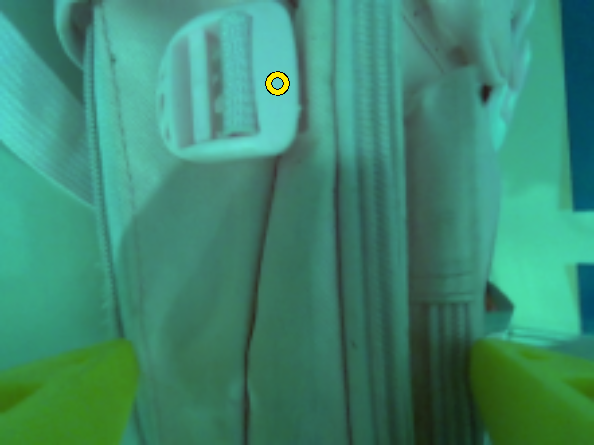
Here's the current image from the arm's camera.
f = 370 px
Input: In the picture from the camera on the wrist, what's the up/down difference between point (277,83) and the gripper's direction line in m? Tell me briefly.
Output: Jog 0.065 meters up.
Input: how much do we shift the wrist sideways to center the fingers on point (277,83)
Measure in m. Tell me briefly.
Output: Something like 0.006 meters left.
